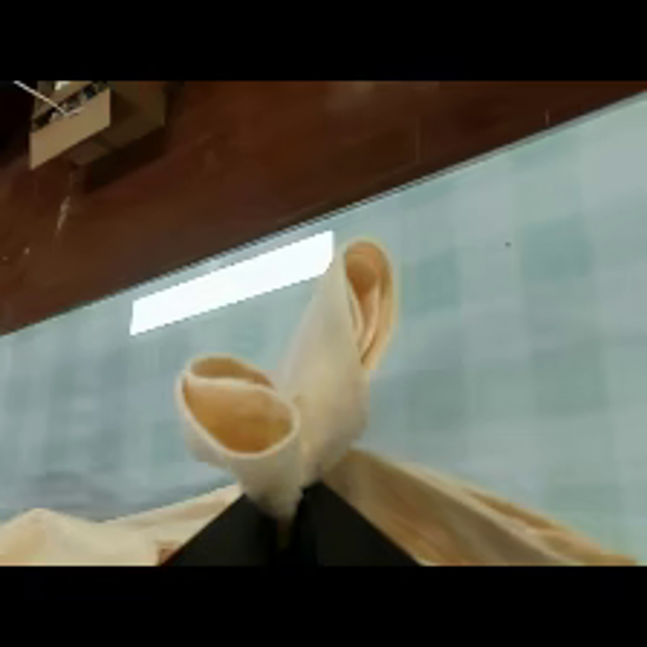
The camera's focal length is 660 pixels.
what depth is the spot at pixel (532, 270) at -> Its depth is about 38.5 cm.
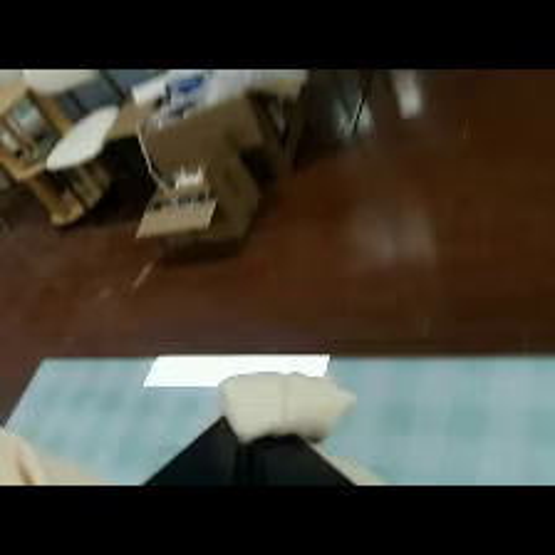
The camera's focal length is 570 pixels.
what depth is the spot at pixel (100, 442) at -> Its depth is about 84.0 cm.
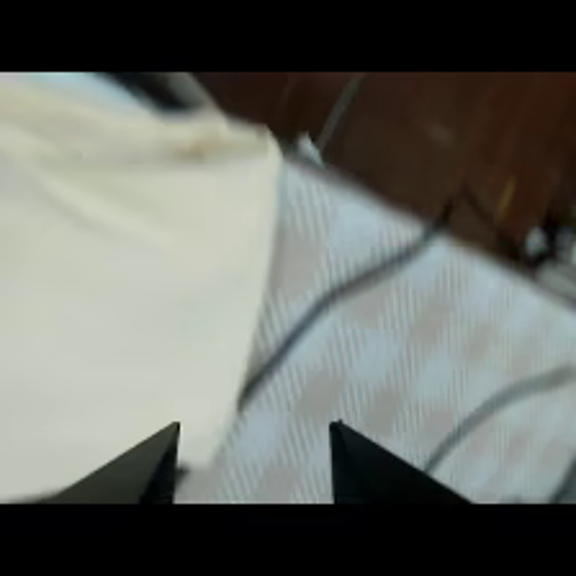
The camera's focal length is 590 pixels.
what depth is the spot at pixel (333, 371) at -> Its depth is about 42.7 cm.
